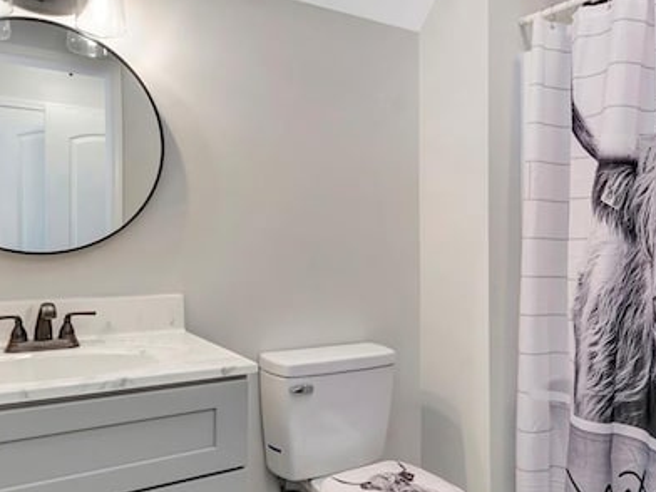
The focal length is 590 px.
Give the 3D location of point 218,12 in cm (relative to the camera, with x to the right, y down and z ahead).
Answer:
(-34, -72, 184)

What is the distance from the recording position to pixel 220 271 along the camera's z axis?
1844mm

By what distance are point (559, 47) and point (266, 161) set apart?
1015mm

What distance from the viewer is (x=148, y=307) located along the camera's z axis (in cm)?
171

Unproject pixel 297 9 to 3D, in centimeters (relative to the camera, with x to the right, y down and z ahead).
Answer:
(-10, -79, 197)

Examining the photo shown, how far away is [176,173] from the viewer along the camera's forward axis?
1776mm

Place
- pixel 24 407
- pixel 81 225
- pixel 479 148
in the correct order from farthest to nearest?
pixel 479 148 → pixel 81 225 → pixel 24 407

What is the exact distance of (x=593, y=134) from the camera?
1.72m

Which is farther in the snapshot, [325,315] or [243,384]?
[325,315]

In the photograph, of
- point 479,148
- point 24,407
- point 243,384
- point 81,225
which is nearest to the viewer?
point 24,407

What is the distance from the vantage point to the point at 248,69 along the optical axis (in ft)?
6.20

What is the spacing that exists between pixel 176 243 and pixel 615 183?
129 cm

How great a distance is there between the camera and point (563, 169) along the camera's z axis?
187 centimetres

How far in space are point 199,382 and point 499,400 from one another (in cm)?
109

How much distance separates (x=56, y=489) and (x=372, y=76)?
160 cm

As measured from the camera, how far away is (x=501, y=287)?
1.95 meters

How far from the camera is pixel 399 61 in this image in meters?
2.18

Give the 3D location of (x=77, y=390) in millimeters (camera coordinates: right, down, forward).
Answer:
(-471, 274, 1141)

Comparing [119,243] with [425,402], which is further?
[425,402]

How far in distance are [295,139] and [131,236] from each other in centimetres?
62

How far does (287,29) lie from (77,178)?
0.82 metres

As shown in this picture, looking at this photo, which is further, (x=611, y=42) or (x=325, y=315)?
(x=325, y=315)

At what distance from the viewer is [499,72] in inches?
76.2
